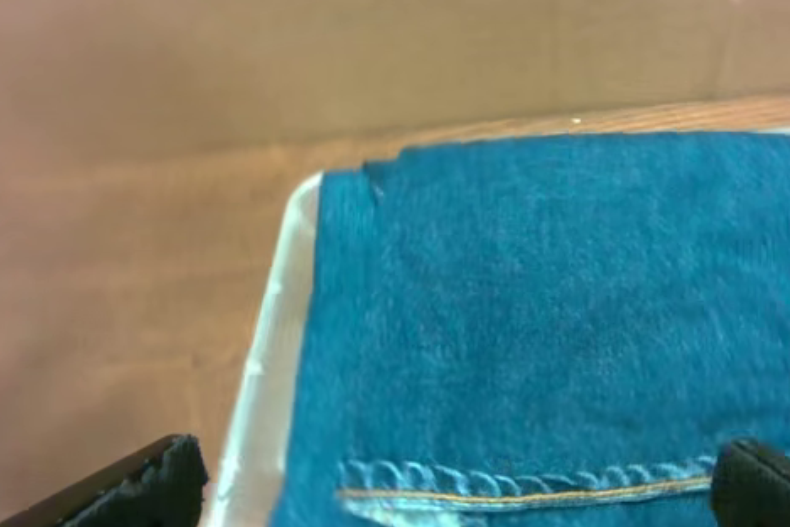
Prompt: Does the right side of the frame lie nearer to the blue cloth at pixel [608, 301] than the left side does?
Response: Yes

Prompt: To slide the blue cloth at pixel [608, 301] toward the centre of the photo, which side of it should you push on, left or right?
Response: Right

